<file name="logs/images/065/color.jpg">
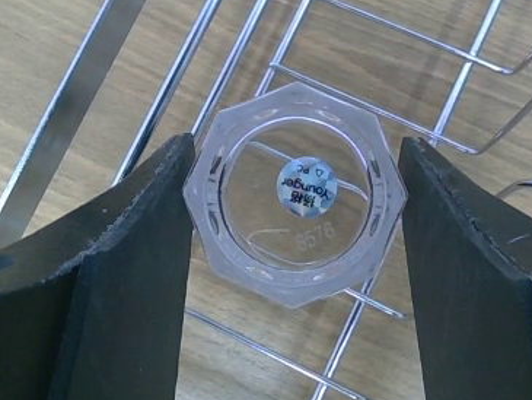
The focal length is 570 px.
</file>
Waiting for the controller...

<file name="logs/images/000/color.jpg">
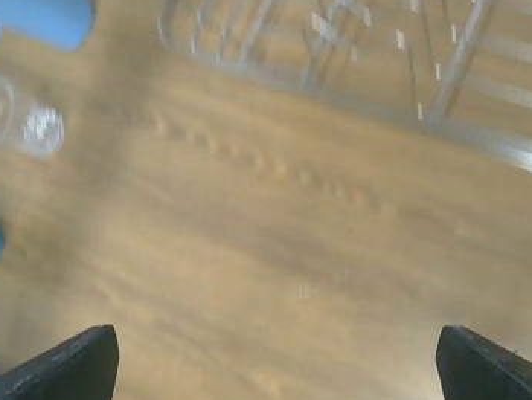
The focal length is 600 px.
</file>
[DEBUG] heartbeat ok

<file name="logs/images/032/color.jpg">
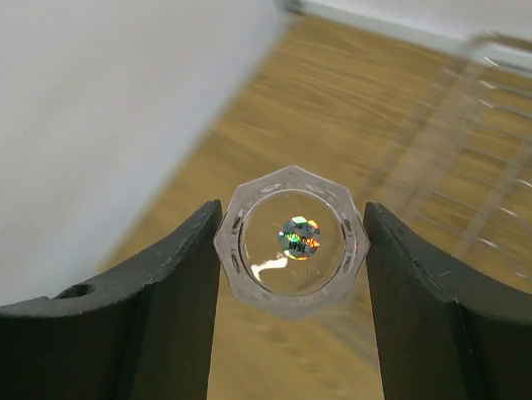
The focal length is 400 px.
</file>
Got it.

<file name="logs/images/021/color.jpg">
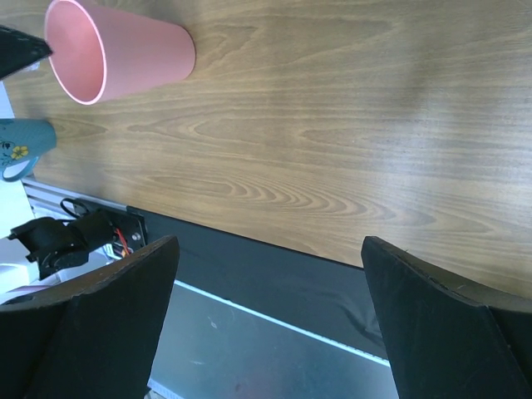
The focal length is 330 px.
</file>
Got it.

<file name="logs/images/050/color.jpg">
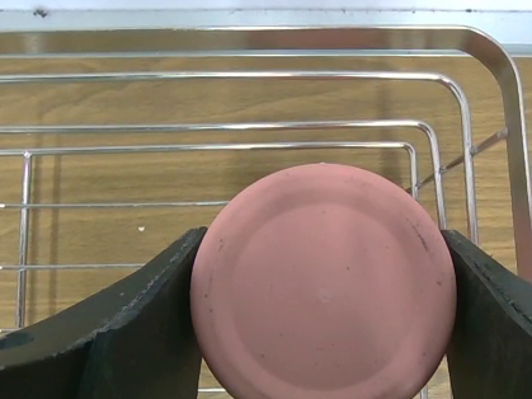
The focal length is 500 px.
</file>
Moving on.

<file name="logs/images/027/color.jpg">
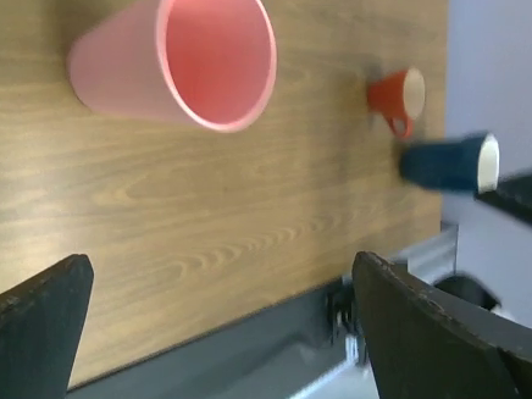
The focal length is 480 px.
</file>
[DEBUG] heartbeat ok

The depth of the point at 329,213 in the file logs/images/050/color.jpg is 11.1 cm.
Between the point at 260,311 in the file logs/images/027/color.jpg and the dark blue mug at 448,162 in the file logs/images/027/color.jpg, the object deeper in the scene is the dark blue mug at 448,162 in the file logs/images/027/color.jpg.
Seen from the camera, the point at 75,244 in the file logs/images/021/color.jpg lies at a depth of 51.3 cm.
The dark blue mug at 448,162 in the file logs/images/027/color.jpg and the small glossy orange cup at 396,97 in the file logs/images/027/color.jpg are 12.8 cm apart.
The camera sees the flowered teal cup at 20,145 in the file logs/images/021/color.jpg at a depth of 53.8 cm.
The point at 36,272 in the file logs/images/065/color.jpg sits 7.5 cm from the camera.
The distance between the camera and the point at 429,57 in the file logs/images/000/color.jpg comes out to 46.0 cm.
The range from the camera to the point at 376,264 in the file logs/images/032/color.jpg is 12.4 cm.
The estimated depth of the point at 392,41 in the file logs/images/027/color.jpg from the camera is 66.4 cm.
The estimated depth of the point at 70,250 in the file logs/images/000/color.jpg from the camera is 58.5 cm.
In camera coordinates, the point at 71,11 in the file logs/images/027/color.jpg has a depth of 32.1 cm.
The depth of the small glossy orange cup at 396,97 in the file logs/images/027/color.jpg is 59.6 cm.
